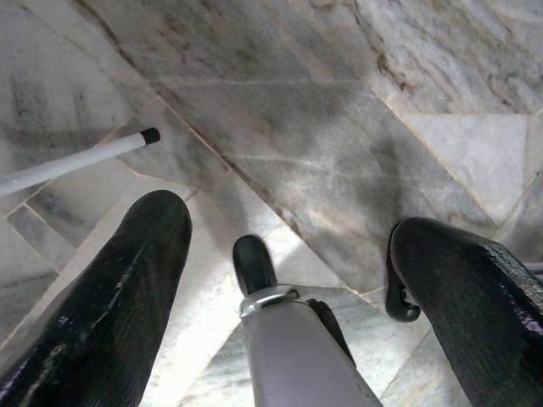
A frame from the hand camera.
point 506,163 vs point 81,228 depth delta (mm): 92
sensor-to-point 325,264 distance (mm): 656
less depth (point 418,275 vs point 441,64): point 418,275
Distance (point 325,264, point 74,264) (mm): 455
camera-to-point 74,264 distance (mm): 612
